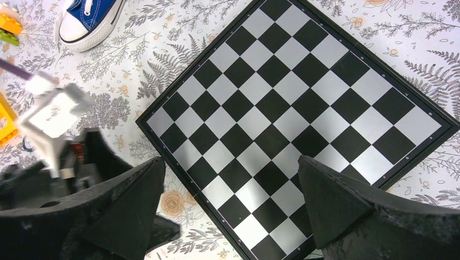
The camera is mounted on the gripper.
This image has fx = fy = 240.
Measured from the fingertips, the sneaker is 42.1 centimeters away.
